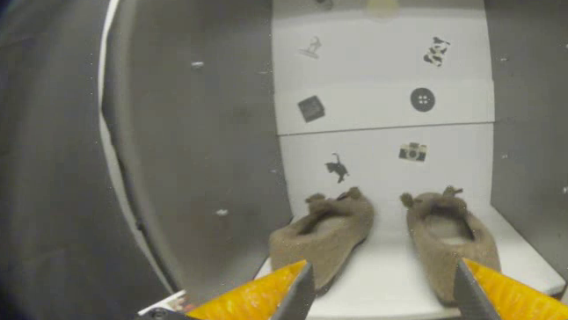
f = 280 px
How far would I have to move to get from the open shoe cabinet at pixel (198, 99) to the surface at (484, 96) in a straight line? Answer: 0.41 m or so.
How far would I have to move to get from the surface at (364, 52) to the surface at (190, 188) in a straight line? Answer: 0.34 m or so.
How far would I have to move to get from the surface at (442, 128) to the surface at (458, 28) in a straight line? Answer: 0.20 m or so.
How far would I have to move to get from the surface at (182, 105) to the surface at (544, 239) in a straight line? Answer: 0.41 m or so.
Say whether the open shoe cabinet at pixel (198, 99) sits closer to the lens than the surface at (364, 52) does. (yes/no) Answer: Yes.
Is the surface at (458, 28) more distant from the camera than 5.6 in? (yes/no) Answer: Yes.
